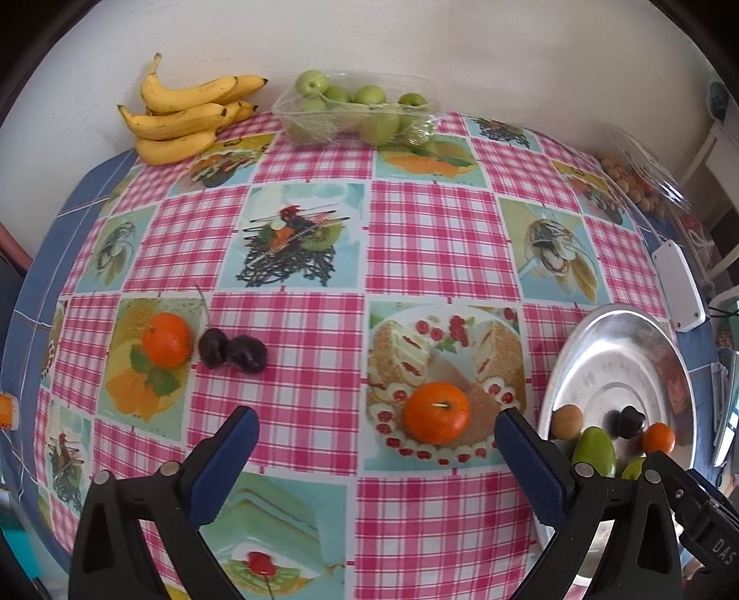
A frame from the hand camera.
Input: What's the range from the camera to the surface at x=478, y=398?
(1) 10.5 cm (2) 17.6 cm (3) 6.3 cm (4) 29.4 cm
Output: 2
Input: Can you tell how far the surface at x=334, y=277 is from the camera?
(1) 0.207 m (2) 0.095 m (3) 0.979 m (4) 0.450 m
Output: 1
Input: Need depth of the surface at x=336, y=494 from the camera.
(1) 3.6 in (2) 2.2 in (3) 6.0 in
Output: 3
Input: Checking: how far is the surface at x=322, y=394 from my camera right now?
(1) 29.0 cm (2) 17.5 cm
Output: 2
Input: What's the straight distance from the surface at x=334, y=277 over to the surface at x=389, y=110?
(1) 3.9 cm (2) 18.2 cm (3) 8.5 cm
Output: 2
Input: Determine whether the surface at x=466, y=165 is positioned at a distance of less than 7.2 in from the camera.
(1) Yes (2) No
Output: 2
